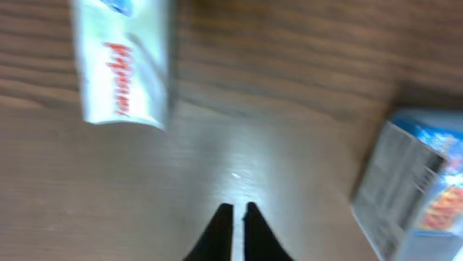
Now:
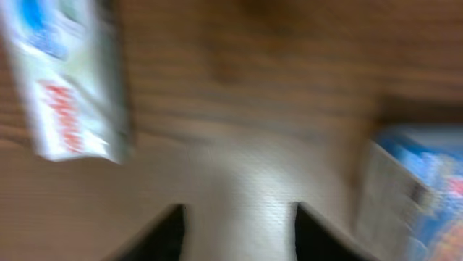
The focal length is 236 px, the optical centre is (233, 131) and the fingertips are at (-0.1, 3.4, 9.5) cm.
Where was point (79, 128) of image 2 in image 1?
[130, 90]
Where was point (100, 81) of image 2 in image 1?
[162, 41]
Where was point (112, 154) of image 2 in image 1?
[159, 119]
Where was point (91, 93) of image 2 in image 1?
[151, 53]
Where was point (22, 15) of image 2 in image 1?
out of view
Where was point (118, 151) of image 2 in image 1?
[165, 116]
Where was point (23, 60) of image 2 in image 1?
[83, 12]
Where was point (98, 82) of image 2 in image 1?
[159, 42]
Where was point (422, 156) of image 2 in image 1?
[430, 133]
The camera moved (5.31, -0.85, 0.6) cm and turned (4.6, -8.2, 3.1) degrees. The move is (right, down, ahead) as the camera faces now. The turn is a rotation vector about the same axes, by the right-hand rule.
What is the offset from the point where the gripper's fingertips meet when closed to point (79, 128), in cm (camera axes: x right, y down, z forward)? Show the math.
In image 1: (130, 90)
Lens distortion: small
Without the rotation = (130, 90) rotated by (-4.6, 8.2, -3.1) degrees = (167, 115)
Parallax in x = 167 - 79 = 88 px
Pixels from centre = 167 - 233 = -66 px
Depth = (focal length · move right - pixels from centre · move ahead) / parallax = (236 · 5.31 - (-66) · 0.6) / 88 = (1253.16 - (-39.6)) / 88 = 1292.76 / 88 = 14.7 cm
Right of the camera = (x - centre x) · depth / focal length = (79 - 233) · 14.7 / 236 = -9.6 cm
Down from the camera = (y - centre y) · depth / focal length = (128 - 131) · 14.7 / 236 = -0.2 cm
Offset = (right, down, depth) - fingertips = (-9.6, -0.2, 14.7) - (-0.1, 3.4, 9.5) = (-9.5, -3.6, 5.2) cm
Between the fingers? no
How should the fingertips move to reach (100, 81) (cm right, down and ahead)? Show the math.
In image 1: (162, 41)
Lens distortion: small
Without the rotation = (162, 41) rotated by (-4.6, 8.2, -3.1) degrees = (195, 67)
Parallax in x = 195 - 100 = 95 px
Pixels from centre = 195 - 233 = -38 px
Depth = (focal length · move right - pixels from centre · move ahead) / parallax = (236 · 5.31 - (-38) · 0.6) / 95 = (1253.16 - (-22.8)) / 95 = 1275.96 / 95 = 13.4 cm
Right of the camera = (x - centre x) · depth / focal length = (100 - 233) · 13.4 / 236 = -7.6 cm
Down from the camera = (y - centre y) · depth / focal length = (81 - 131) · 13.4 / 236 = -2.8 cm
Offset = (right, down, depth) - fingertips = (-7.6, -2.8, 13.4) - (-0.1, 3.4, 9.5) = (-7.5, -6.2, 3.9) cm
Between the fingers? no
